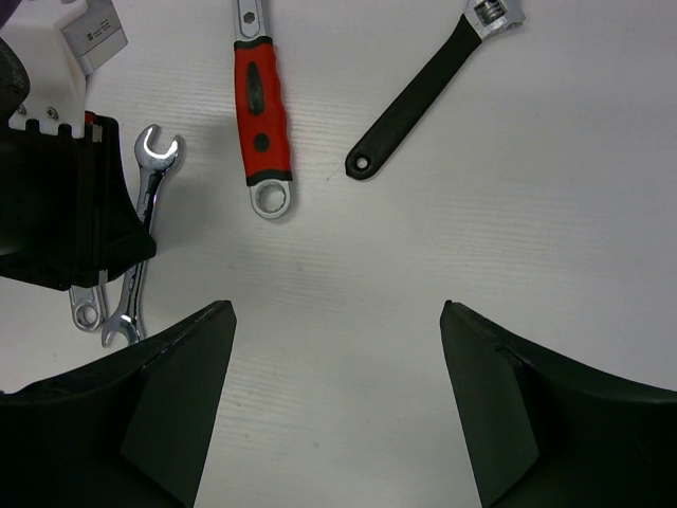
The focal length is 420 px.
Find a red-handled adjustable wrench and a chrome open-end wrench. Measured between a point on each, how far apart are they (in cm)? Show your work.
Red-handled adjustable wrench: pixel (259, 108), depth ~ 29.6 cm
Chrome open-end wrench: pixel (125, 323), depth ~ 32.4 cm
Offset across the image ~ 19.3 cm
Depth offset = 32.4 - 29.6 = 2.8 cm
Distance = sqrt(offset across the image**2 + depth offset**2) = sqrt(19.3**2 + 2.8**2) = 19.5 cm
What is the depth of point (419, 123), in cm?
29.4
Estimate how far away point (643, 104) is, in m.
0.272
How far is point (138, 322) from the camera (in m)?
0.325
